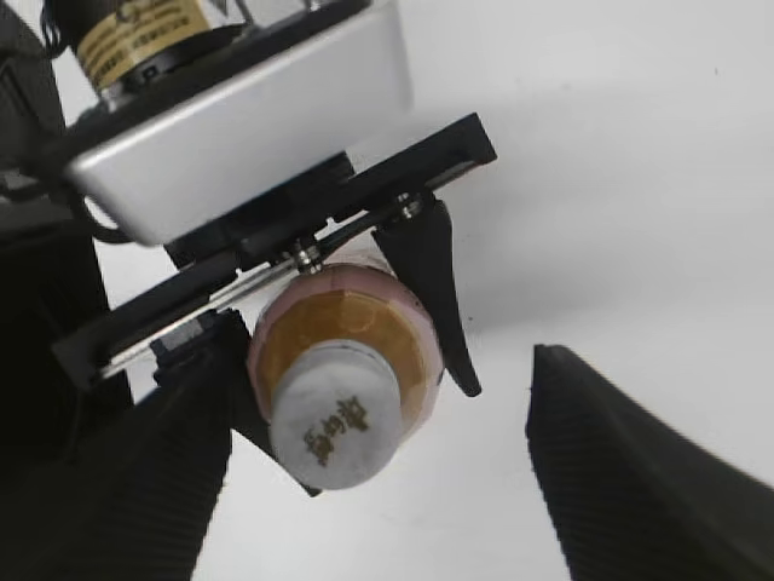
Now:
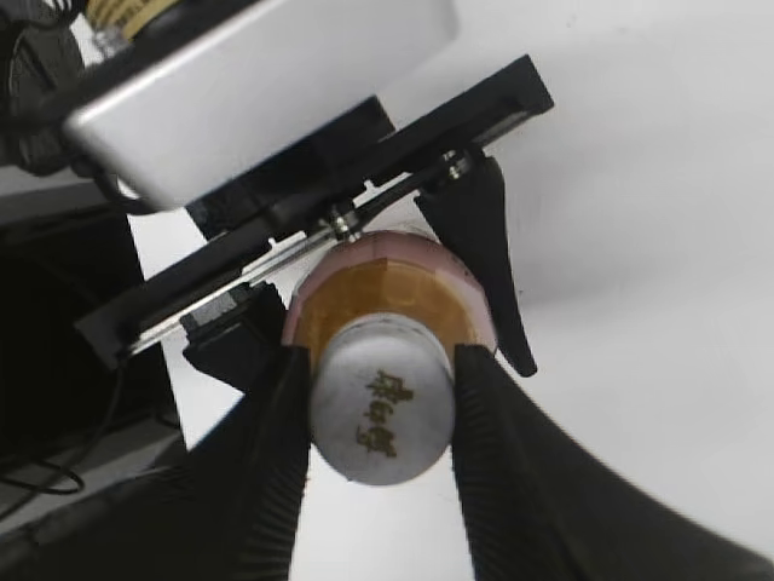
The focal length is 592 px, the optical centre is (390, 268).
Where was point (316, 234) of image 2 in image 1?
[279, 264]
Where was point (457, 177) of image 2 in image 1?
[410, 217]
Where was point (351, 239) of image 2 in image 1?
[312, 270]
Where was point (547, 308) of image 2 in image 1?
[493, 337]
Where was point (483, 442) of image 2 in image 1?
on the gripper
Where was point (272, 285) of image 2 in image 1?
[237, 311]
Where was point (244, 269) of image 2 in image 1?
[212, 296]
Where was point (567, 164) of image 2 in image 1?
[512, 204]
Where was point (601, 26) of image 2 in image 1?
[542, 81]
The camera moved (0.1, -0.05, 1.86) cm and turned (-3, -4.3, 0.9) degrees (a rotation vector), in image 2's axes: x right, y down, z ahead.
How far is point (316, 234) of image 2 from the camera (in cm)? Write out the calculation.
In image 1: (279, 264)
Lens distortion: small
Corrected for the turn = (279, 264) rotated by (3, 4.3, -0.9) degrees = (324, 235)
Parallax in x = 324 - 316 = 8 px, too small to triangulate
Depth ~ 18.1 cm
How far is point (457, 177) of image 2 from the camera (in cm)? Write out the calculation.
In image 1: (410, 217)
Lens distortion: small
Corrected for the turn = (410, 217) rotated by (3, 4.3, -0.9) degrees = (454, 185)
Parallax in y = 185 - 177 = 8 px, too small to triangulate
Depth ~ 18.2 cm
